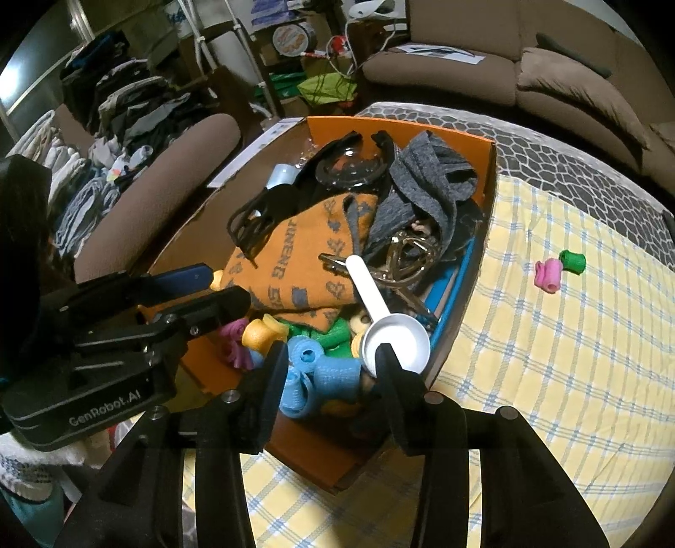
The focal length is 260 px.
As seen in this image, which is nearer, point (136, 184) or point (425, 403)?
point (425, 403)

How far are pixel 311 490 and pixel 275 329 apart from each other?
140 mm

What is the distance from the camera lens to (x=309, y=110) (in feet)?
3.90

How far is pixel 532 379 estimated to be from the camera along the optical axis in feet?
0.52

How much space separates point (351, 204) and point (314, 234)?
38mm

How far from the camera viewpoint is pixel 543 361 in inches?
6.44

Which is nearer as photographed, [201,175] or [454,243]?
[454,243]

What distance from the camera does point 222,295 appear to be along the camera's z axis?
120 millimetres

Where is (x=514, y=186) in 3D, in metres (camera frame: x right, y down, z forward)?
(0.239, -0.121, 0.260)

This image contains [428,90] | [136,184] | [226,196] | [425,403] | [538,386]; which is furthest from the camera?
[428,90]

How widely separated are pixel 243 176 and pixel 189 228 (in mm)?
82

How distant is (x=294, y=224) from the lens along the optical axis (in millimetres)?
228

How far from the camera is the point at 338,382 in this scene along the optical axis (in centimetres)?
16.1

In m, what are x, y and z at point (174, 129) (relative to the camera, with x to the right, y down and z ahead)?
(-0.509, -0.489, 0.625)

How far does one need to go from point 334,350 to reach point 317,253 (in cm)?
7.6

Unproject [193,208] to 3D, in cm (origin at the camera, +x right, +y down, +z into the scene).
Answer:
(-41.8, -22.0, 69.1)

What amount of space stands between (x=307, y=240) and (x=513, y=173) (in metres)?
0.31

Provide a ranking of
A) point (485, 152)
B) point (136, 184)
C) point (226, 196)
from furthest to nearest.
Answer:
point (136, 184), point (226, 196), point (485, 152)

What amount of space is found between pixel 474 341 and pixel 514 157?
30.8 cm

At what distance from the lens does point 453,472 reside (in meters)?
0.04

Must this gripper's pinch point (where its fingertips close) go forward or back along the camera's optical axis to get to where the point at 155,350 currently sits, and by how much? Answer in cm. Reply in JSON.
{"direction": "back", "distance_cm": 4.8}

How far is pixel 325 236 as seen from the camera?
197 millimetres

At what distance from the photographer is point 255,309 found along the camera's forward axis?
8.76 inches

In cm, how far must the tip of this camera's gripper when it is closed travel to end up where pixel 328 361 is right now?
4.8

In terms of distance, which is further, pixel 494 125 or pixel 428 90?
pixel 428 90

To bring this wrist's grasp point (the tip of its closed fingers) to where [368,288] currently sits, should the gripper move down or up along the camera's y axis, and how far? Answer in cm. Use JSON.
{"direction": "up", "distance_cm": 3.1}

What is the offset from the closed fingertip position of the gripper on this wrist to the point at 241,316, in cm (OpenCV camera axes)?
(-4.9, -1.7, 0.3)
